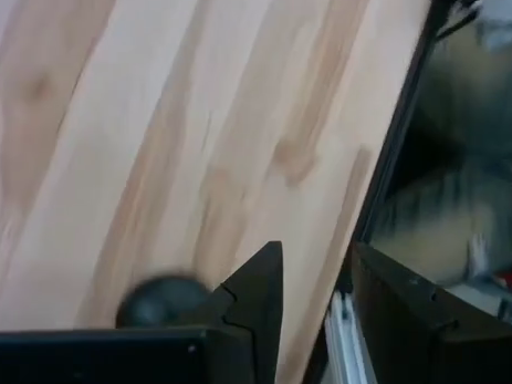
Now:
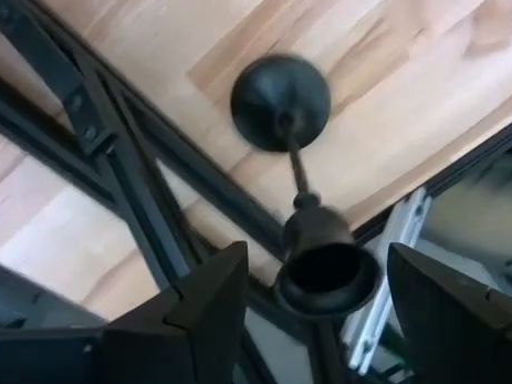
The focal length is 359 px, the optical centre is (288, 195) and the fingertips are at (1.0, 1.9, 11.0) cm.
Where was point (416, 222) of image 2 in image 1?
[349, 328]
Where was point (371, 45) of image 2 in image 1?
[213, 225]
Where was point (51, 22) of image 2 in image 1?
out of view
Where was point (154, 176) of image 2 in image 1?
out of view
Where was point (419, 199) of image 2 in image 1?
[339, 305]
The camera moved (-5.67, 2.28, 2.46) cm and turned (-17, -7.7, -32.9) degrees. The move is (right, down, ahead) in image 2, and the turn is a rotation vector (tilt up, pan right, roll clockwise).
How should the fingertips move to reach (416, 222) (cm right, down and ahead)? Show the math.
Same point in image 1: (349, 328)
Lens distortion: small
Corrected for the turn = (349, 328) rotated by (17, 7.7, 32.9) degrees = (342, 246)
Disparity in x = 342 - 416 = -74 px
Pixels from centre = 342 - 288 = 54 px
Depth = (focal length * move right - pixels from centre * move ahead) / disparity = (359 * (-5.67) - 54 * 2.46) / (-74) = (-2035.53 - 132.84) / (-74) = -2168.37 / (-74) = 29.3 cm
Right of the camera = (x - centre x) * depth / focal length = (416 - 288) * 29.3 / 359 = 10.4 cm
Down from the camera = (y - centre y) * depth / focal length = (222 - 195) * 29.3 / 359 = 2.2 cm
From the fingertips = (right, down, depth) - fingertips = (10.4, 2.2, 29.3) - (1.0, 1.9, 11.0) = (9.4, 0.3, 18.3) cm
Would the fingertips close on that exact spot? no
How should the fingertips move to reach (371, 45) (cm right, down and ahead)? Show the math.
Same point in image 1: (213, 225)
Lens distortion: small
Corrected for the turn = (213, 225) rotated by (17, 7.7, 32.9) degrees = (284, 90)
Disparity in x = 284 - 371 = -87 px
Pixels from centre = 284 - 288 = -4 px
Depth = (focal length * move right - pixels from centre * move ahead) / disparity = (359 * (-5.67) - (-4) * 2.46) / (-87) = (-2035.53 - (-9.84)) / (-87) = -2025.69 / (-87) = 23.3 cm
Right of the camera = (x - centre x) * depth / focal length = (371 - 288) * 23.3 / 359 = 5.4 cm
Down from the camera = (y - centre y) * depth / focal length = (45 - 195) * 23.3 / 359 = -9.7 cm
From the fingertips = (right, down, depth) - fingertips = (5.4, -9.7, 23.3) - (1.0, 1.9, 11.0) = (4.4, -11.6, 12.3) cm
Would the fingertips close on that exact spot? no
